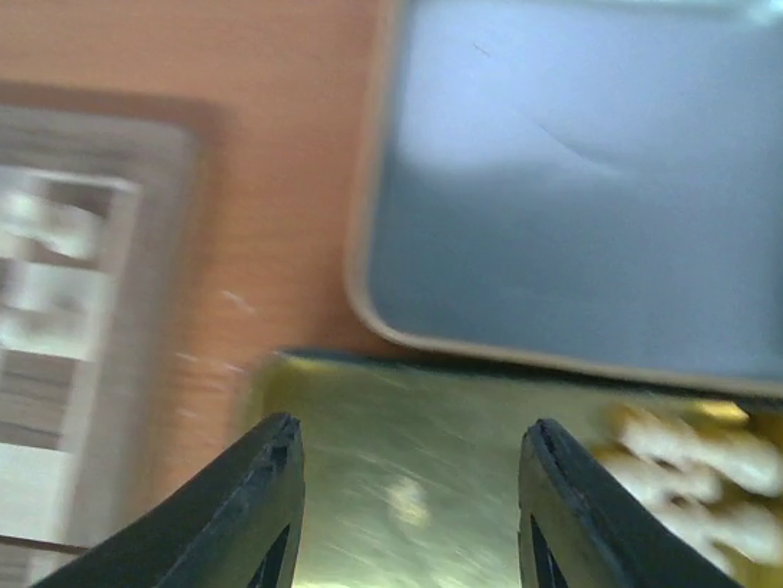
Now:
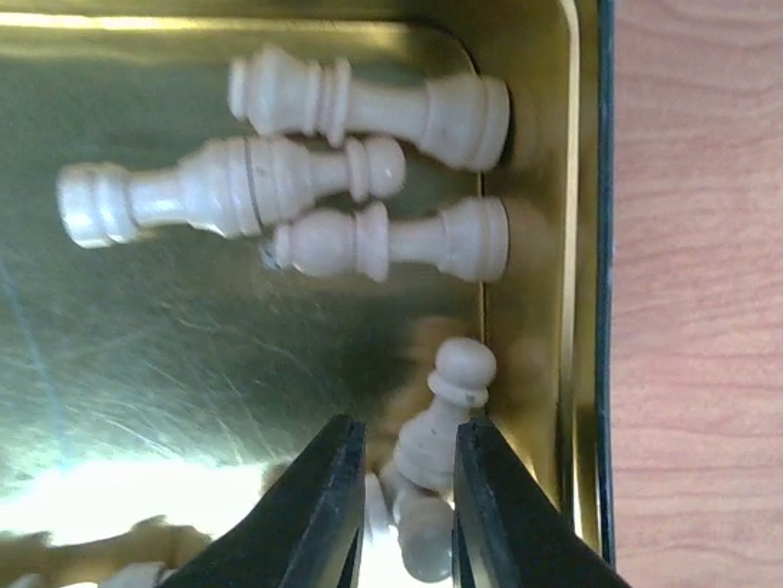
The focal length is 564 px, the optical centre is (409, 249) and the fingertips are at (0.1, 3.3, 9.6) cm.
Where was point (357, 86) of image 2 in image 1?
[696, 441]
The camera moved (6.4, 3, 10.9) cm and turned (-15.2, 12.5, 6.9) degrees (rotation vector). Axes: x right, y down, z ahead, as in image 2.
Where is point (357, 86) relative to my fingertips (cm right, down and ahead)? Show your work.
Same point in image 1: (696, 441)
Lens distortion: small
Without the rotation = (696, 441) rotated by (15.2, -12.5, -6.9) degrees = (555, 252)
Parallax in x = 555 - 357 = 198 px
Pixels from centre = 555 - 409 = 146 px
Depth = (focal length · move right - pixels from centre · move ahead) / parallax = (564 · 6.4 - 146 · 10.9) / 198 = (3609.6 - 1591.4) / 198 = 2018.2 / 198 = 10.2 cm
Right of the camera = (x - centre x) · depth / focal length = (357 - 409) · 10.2 / 564 = -0.9 cm
Down from the camera = (y - centre y) · depth / focal length = (86 - 249) · 10.2 / 564 = -2.9 cm
From the fingertips = (right, down, depth) - fingertips = (-0.9, -2.9, 10.2) - (0.1, 3.3, 9.6) = (-1.0, -6.2, 0.6) cm
Between the fingers? no
